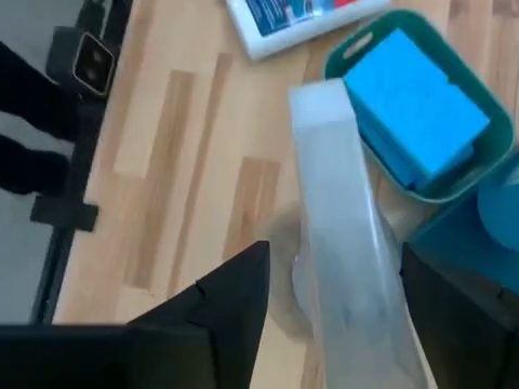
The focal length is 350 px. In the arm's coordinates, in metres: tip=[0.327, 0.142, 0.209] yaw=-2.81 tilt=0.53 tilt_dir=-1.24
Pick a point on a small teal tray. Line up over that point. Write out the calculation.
Small teal tray: pixel (477, 162)
Spot straight below the gripper: (338, 255)
Error right in the picture ≈ 0.142 m
Error up in the picture ≈ 0.082 m
Picture right, in the arm's axes = (cos(yaw), sin(yaw)) = (cos(-2.81), sin(-2.81)) = (-0.946, -0.326)
Picture up, in the arm's axes = (-sin(yaw), cos(yaw)) = (0.326, -0.946)
Move = error right × picture right + error up × picture up = 0.142 × (-0.946, -0.326) + 0.082 × (0.326, -0.946) = (-0.108, -0.124) m
Target = tip + move = (0.327, 0.142) + (-0.108, -0.124) = (0.219, 0.018) m
Length of the move = √((-0.108)² + (-0.124)²) = 0.164 m
Lined up to begin with (within 0.02 m)? 0.164 ≥ 0.02, so no
